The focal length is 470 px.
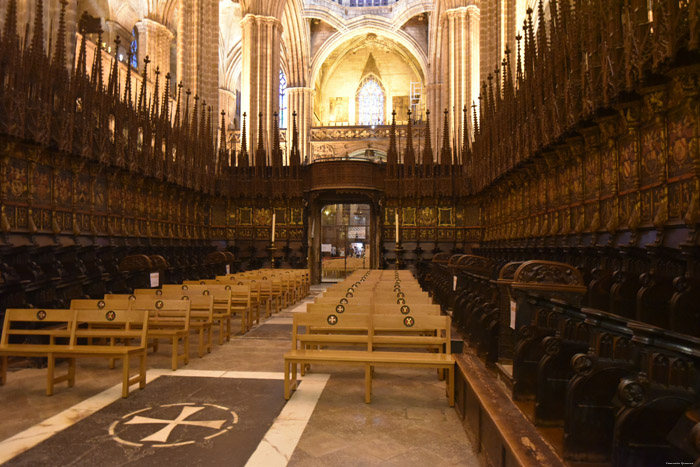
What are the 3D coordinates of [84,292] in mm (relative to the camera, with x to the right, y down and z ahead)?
(-4179, 929, 7328)

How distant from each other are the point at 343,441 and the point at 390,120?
1578 inches

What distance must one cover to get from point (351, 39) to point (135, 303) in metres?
38.5

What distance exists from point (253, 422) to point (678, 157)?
4.87m

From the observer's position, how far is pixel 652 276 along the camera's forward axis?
3.71 meters

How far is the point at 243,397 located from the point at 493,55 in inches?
583

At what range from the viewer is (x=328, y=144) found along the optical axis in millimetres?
37500

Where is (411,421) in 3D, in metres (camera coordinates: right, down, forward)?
(0.48, 1.46, 3.62)

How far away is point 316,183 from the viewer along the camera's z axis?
15.7 meters

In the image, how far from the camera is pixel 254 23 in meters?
22.9

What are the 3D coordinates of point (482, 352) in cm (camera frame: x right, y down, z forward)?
(121, 109, 427)

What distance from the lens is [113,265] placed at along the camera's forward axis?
28.5 feet

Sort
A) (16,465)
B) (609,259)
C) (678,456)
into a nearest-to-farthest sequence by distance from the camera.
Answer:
1. (678,456)
2. (16,465)
3. (609,259)

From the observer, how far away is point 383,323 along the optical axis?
14.6 ft

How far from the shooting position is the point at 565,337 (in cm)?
266

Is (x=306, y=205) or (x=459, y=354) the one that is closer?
(x=459, y=354)

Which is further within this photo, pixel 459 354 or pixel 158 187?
pixel 158 187

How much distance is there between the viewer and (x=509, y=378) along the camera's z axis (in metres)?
3.21

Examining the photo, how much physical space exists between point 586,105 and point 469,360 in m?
3.85

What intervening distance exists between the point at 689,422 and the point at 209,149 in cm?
1528

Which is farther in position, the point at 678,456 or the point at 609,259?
the point at 609,259

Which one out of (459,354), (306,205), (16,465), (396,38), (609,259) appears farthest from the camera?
(396,38)

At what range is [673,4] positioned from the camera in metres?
4.02
